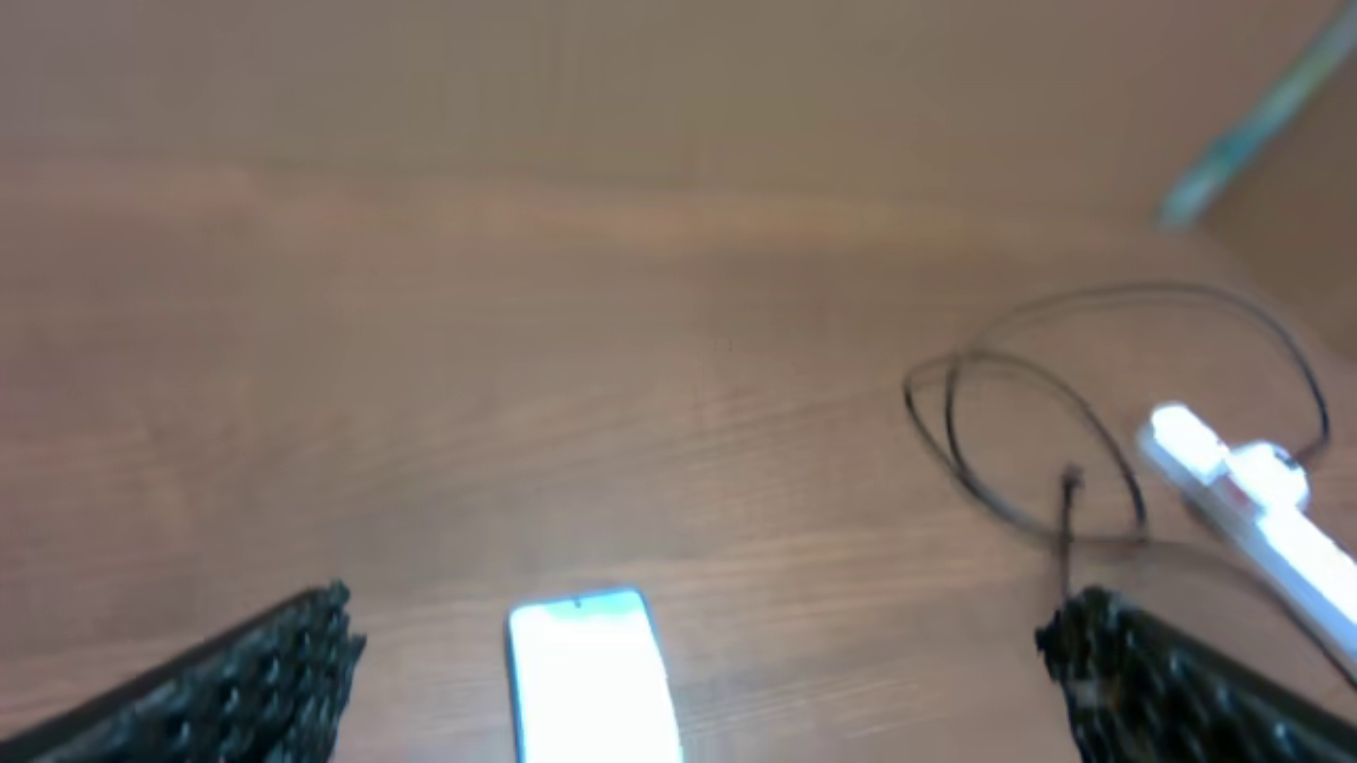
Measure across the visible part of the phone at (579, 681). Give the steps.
True span ≈ 7.6 cm
Endpoints: (514, 688), (664, 674)
Span in the image = √((664 - 514)² + (688 - 674)²) = 151 px
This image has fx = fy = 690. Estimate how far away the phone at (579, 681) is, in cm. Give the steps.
Depth = focal length · true span / span in the image = 690 · 7.6 / 151 = 34.7 cm
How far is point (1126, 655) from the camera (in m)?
0.083
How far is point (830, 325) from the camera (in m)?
0.587
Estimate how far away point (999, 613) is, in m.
0.442
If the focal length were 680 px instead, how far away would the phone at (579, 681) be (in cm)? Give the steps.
Depth = focal length · true span / span in the image = 680 · 7.6 / 151 = 34.2 cm
